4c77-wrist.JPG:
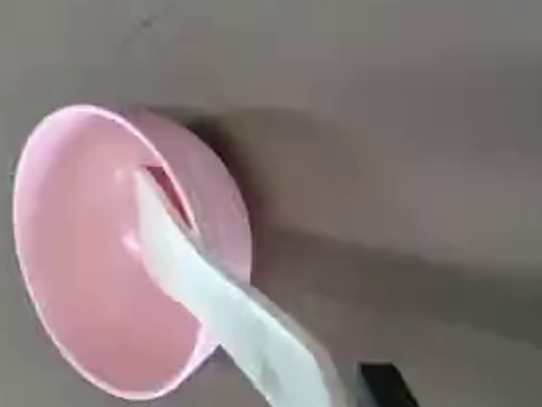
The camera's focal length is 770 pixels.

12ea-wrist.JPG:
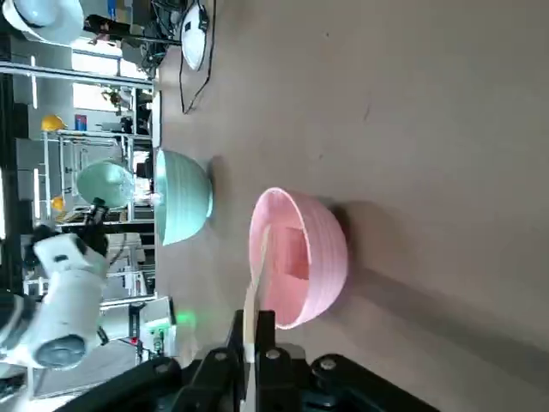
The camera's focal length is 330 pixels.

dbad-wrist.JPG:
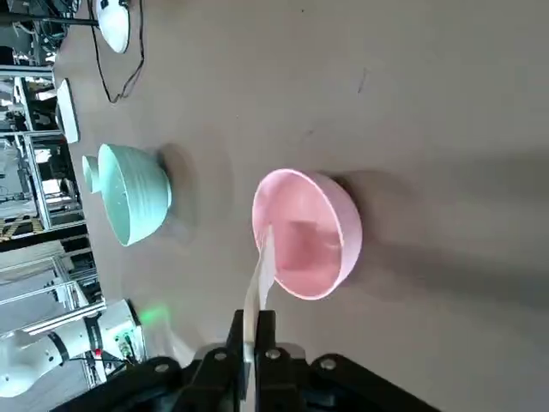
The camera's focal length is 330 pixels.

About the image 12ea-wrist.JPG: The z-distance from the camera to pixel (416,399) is three inches.
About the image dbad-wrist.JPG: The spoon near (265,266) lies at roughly seven inches from the camera.
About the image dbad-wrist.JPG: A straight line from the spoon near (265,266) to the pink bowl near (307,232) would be seven inches long.
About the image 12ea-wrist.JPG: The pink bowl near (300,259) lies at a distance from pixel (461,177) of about seven inches.
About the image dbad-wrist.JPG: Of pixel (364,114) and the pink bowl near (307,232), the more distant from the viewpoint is the pink bowl near (307,232).
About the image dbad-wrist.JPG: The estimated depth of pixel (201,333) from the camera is twenty-seven inches.
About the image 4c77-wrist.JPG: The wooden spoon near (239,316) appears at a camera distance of nine inches.
